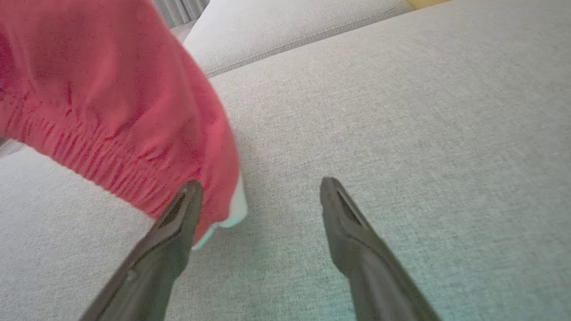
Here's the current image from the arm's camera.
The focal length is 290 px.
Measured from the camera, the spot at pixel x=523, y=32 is 27 centimetres away.
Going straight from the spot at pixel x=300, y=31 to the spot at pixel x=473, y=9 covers 31 centimetres.
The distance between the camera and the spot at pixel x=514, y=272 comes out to 13 centimetres.
